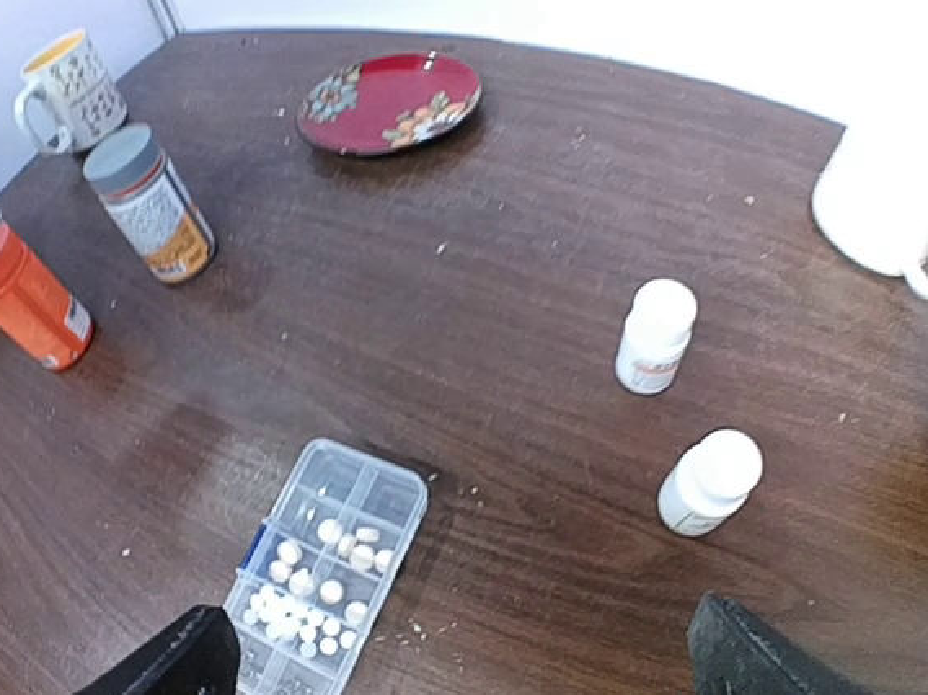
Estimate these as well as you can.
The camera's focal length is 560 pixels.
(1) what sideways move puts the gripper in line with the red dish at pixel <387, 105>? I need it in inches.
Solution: left by 2.4 in
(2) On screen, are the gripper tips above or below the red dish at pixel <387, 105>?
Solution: below
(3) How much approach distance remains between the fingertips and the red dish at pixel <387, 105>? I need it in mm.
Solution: about 427 mm
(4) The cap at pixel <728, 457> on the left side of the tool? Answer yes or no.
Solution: no
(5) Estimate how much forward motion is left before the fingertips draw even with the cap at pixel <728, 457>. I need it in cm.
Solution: about 10.1 cm
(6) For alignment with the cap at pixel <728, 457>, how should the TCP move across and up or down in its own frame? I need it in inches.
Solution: right by 4.2 in and down by 1.3 in
